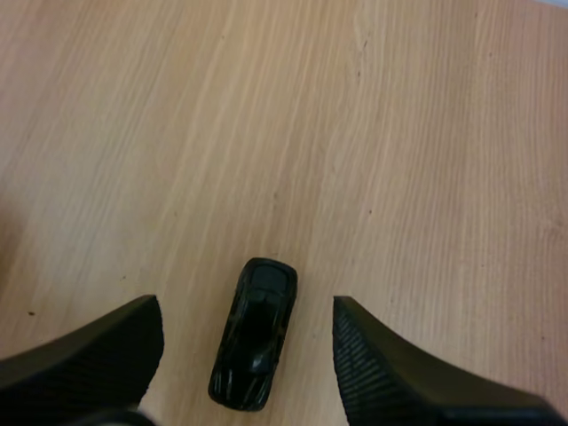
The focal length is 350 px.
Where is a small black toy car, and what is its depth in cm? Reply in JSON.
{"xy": [256, 329], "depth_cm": 15.0}
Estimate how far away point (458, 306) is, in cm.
18.3
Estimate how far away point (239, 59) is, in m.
0.205
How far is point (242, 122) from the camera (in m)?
0.196
